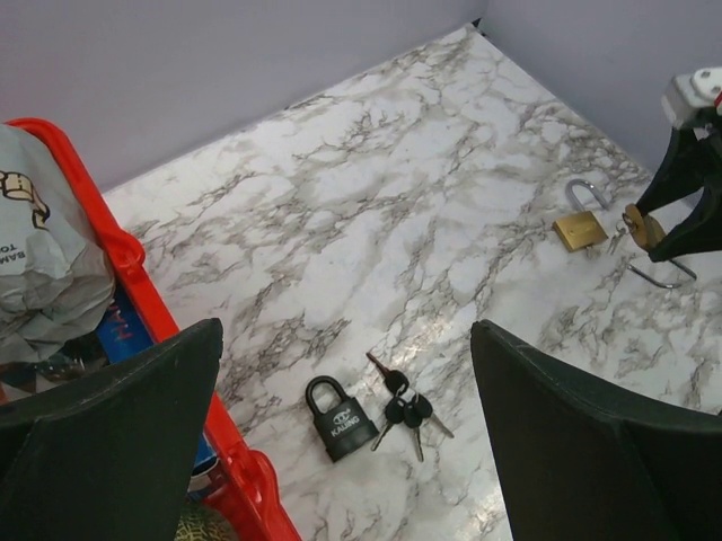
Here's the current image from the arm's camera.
1. What's the camera-distance offset of the point at column 448, row 221 beyond the black padlock seen at column 342, row 419? I need it in centimeters.
About 16.2 cm.
2. The point at column 138, row 38 and the point at column 498, row 224: how much farther off is the second one? I need it in centimeters.
About 18.1 cm.
3. When you look at this photo, can you tell me which of the two, the point at column 508, row 393 or the point at column 422, row 342, is positioned farther away from the camera that took it?
The point at column 422, row 342.
4. In the actual world, the point at column 138, row 38 is how far from the black padlock seen at column 342, row 419? I need it in centimeters.
About 44.9 cm.
